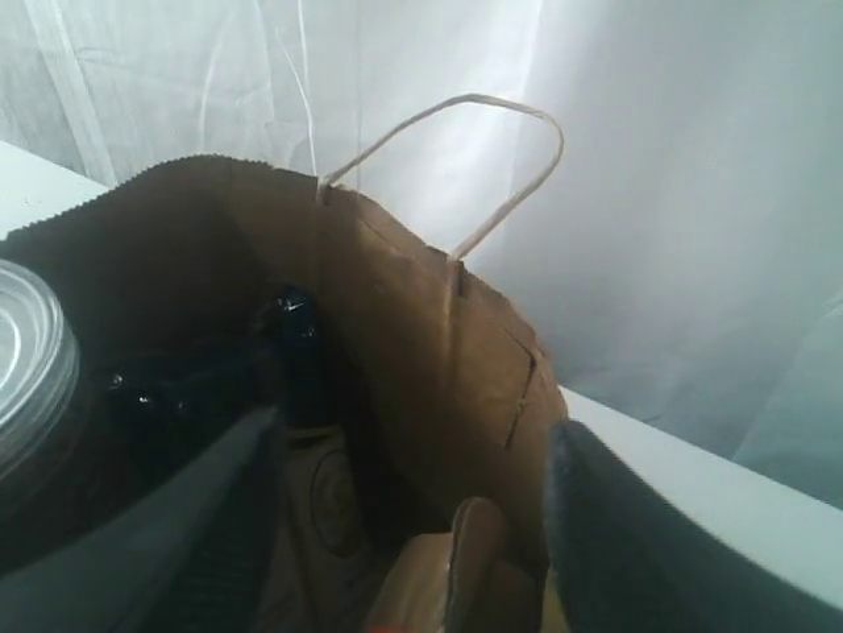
(1) how far r the fingers from the bag at (435, 343)
Answer in inches. Number only.
Solution: 4.7
